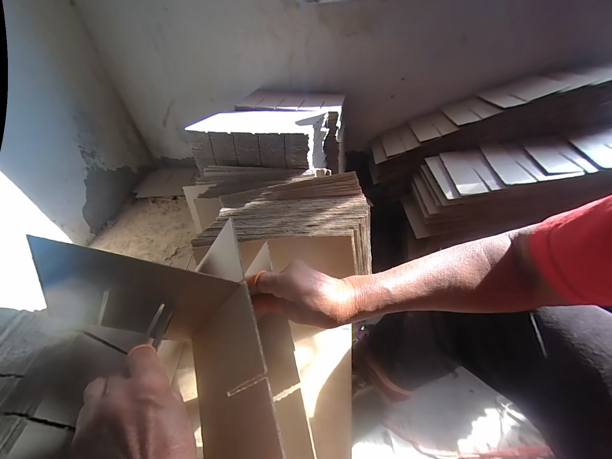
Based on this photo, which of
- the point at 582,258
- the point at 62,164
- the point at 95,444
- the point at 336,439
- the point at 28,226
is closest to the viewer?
the point at 95,444

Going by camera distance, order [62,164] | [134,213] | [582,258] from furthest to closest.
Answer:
[134,213] > [62,164] > [582,258]

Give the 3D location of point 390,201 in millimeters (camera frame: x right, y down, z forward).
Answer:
(268, -89, 822)

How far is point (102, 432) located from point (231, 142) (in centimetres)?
49.0

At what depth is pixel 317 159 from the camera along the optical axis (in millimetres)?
671

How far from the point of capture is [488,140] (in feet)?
2.163

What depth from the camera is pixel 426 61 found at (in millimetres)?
780

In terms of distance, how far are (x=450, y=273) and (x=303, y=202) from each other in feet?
0.931

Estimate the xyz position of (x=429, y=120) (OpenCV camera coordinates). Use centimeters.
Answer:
(38.2, -33.9, 80.0)

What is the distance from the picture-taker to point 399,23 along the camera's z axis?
669mm

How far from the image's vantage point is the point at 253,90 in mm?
767

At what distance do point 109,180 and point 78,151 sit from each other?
4.18 inches

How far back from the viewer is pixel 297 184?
507 mm

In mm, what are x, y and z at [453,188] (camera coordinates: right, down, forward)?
(346, -97, 604)

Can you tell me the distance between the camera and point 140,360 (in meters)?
0.217

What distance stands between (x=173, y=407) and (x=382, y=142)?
86.9cm

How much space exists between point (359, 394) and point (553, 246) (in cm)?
55.0

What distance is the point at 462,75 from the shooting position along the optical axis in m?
0.818

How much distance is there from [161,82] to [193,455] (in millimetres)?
895

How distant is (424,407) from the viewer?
0.638 metres

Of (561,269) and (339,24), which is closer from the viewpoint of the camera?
(561,269)

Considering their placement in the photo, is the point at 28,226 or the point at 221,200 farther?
the point at 28,226
